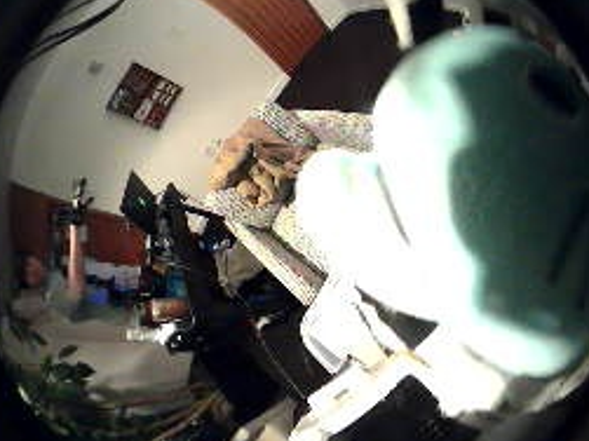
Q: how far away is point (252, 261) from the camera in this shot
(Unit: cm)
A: 117.4 centimeters
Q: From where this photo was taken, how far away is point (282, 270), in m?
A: 0.695 meters
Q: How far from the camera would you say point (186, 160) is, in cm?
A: 191.7 centimeters
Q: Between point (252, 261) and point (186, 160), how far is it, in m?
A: 1.633 meters
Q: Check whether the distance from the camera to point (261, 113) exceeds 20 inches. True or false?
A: true
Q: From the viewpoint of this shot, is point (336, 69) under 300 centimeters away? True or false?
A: true
